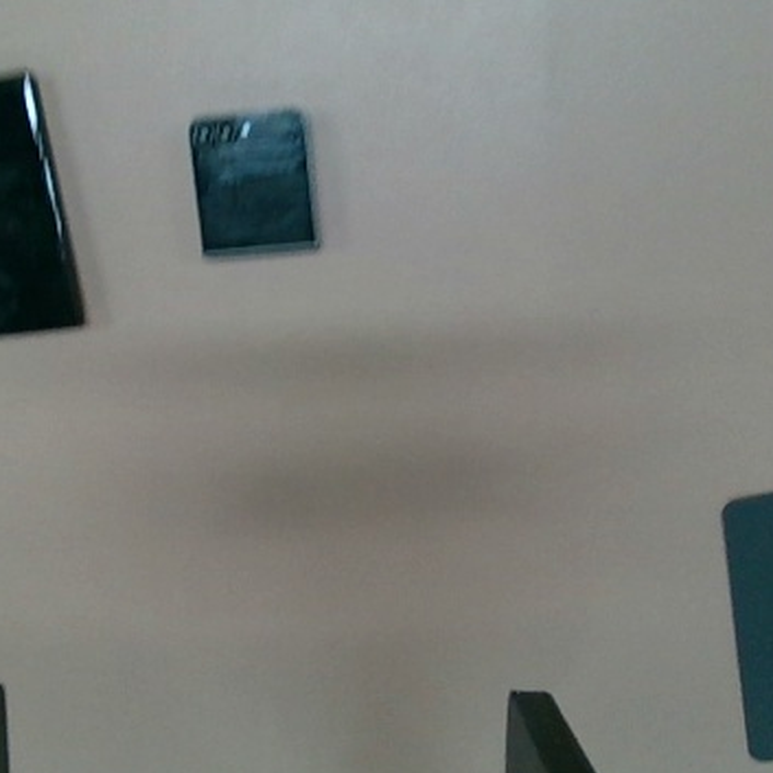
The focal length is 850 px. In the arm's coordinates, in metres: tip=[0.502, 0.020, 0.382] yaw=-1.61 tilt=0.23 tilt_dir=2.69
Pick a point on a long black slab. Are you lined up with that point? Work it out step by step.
Long black slab: pixel (3, 204)
Going straight down, the gripper lands at: (354, 305)
Error right in the picture ≈ -0.217 m
Error up in the picture ≈ 0.066 m
Picture right, in the arm's axes = (cos(yaw), sin(yaw)) = (cos(-1.61), sin(-1.61)) = (-0.039, -0.999)
Picture up, in the arm's axes = (-sin(yaw), cos(yaw)) = (0.999, -0.039)
Move = error right · picture right + error up · picture up = -0.217 · (-0.039, -0.999) + 0.066 · (0.999, -0.039) = (0.074, 0.214) m
Goal = tip + move = (0.502, 0.020) + (0.074, 0.214) = (0.576, 0.234) m
Distance to move = √(0.074² + 0.214²) = 0.226 m
Lined up (within 0.02 m)? 0.226 ≥ 0.02, so no
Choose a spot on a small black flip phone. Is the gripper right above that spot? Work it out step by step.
Small black flip phone: pixel (255, 185)
Going straight down, the gripper lands at: (354, 305)
Error right in the picture ≈ -0.059 m
Error up in the picture ≈ 0.075 m
Picture right, in the arm's axes = (cos(yaw), sin(yaw)) = (cos(-1.61), sin(-1.61)) = (-0.039, -0.999)
Picture up, in the arm's axes = (-sin(yaw), cos(yaw)) = (0.999, -0.039)
Move = error right · picture right + error up · picture up = -0.059 · (-0.039, -0.999) + 0.075 · (0.999, -0.039) = (0.077, 0.056) m
Goal = tip + move = (0.502, 0.020) + (0.077, 0.056) = (0.579, 0.076) m
Distance to move = √(0.077² + 0.056²) = 0.095 m
Lined up (within 0.02 m)? 0.095 ≥ 0.02, so no
